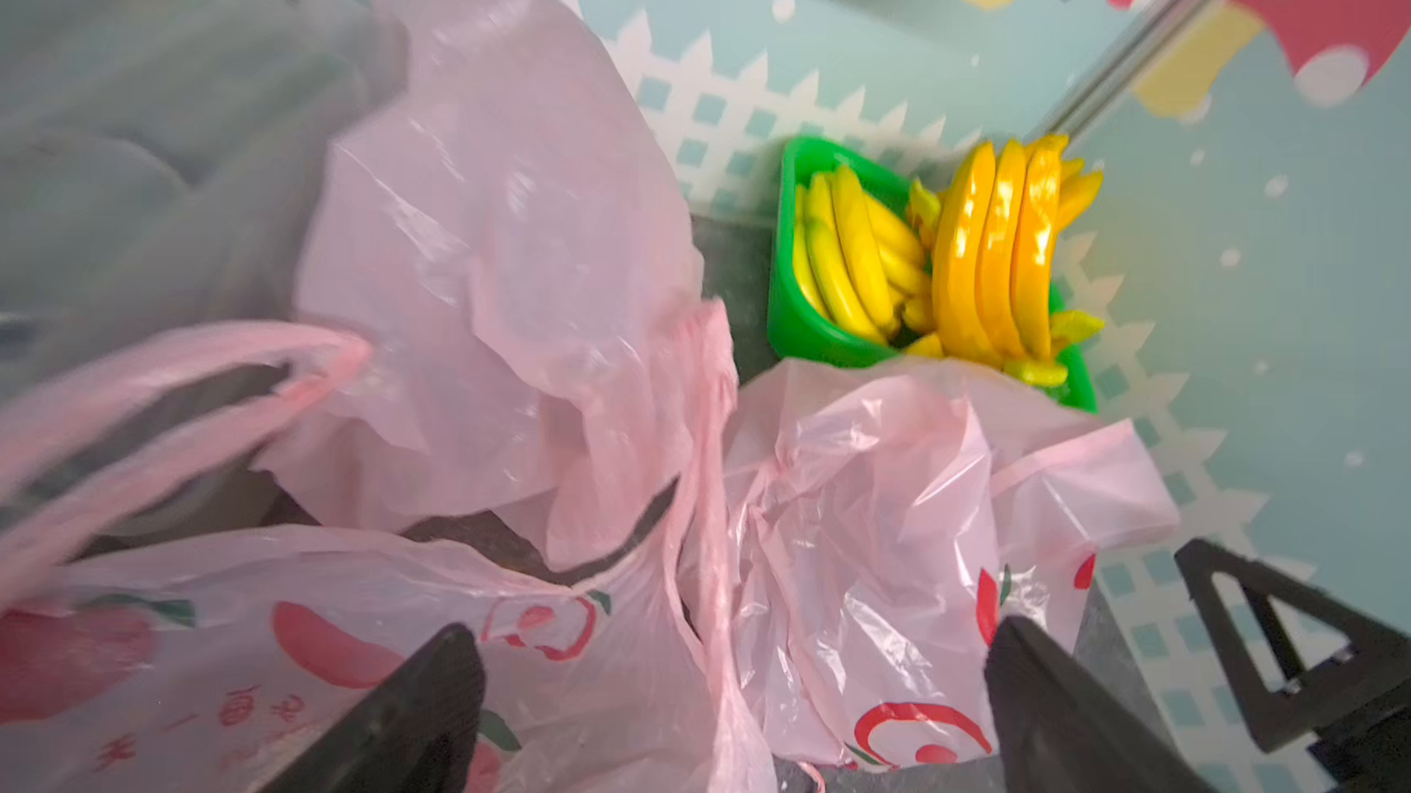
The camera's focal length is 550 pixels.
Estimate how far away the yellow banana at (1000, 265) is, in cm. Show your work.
Physical span ≈ 18.3 cm
Opposite edges: (999, 352), (1002, 149)
Span in pixels = √((1002 - 999)² + (352 - 149)²) = 203 px
Depth = focal length × physical span / span in pixels = 550 × 18.3 / 203 = 49.6 cm
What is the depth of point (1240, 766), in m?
0.521
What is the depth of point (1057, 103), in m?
0.661
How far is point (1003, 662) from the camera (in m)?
0.093
